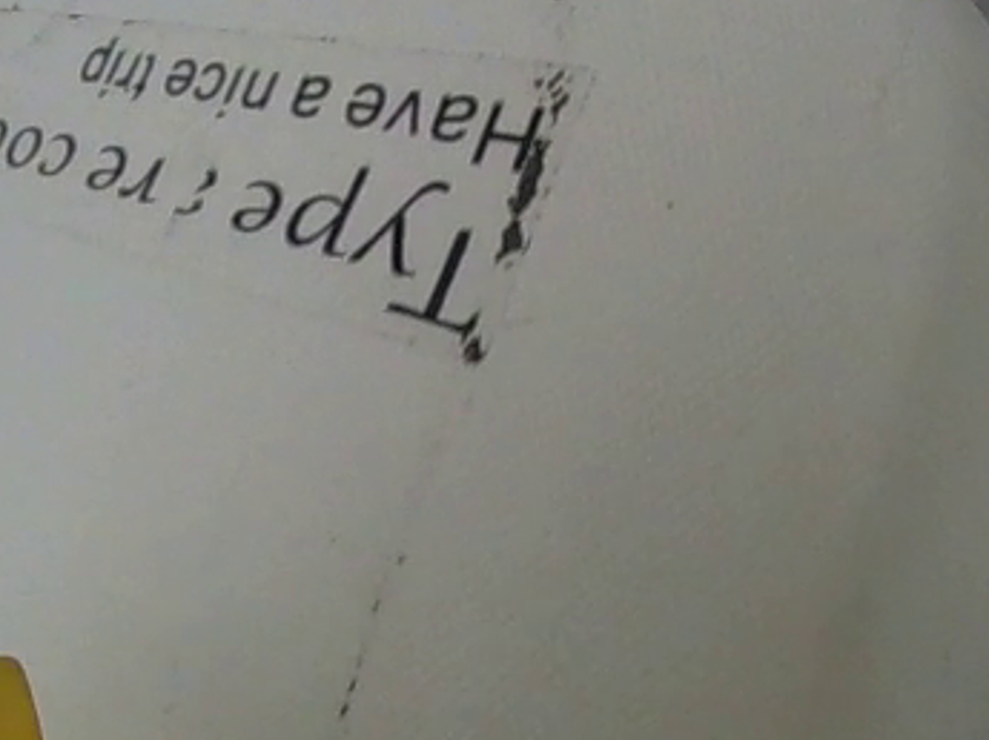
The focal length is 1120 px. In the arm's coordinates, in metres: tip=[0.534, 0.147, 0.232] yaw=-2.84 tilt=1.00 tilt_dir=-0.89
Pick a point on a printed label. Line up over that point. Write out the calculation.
Printed label: pixel (184, 139)
Spot straight below the gripper: (544, 704)
Offset right in the image ≈ -0.047 m
Offset up in the image ≈ 0.070 m
Image right, in the arm's axes = (cos(yaw), sin(yaw)) = (cos(-2.84), sin(-2.84)) = (-0.955, -0.297)
Image up, in the arm's axes = (-sin(yaw), cos(yaw)) = (0.297, -0.955)
Move = offset right × image right + offset up × image up = -0.047 × (-0.955, -0.297) + 0.070 × (0.297, -0.955) = (0.066, -0.053) m
New position = tip + move = (0.534, 0.147) + (0.066, -0.053) = (0.600, 0.094) m
Distance to move = √(0.066² + (-0.053)²) = 0.085 m
Lined up already (within 0.02 m)? 0.085 ≥ 0.02, so no
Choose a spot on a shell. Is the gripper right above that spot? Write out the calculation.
Shell: pixel (328, 540)
Spot straight below the gripper: (544, 704)
Offset right in the image ≈ -0.022 m
Offset up in the image ≈ 0.016 m
Image right, in the arm's axes = (cos(yaw), sin(yaw)) = (cos(-2.84), sin(-2.84)) = (-0.955, -0.297)
Image up, in the arm's axes = (-sin(yaw), cos(yaw)) = (0.297, -0.955)
Move = offset right × image right + offset up × image up = -0.022 × (-0.955, -0.297) + 0.016 × (0.297, -0.955) = (0.026, -0.009) m
New position = tip + move = (0.534, 0.147) + (0.026, -0.009) = (0.560, 0.138) m
Distance to move = √(0.026² + (-0.009)²) = 0.028 m
Lined up (within 0.02 m)? 0.028 ≥ 0.02, so no
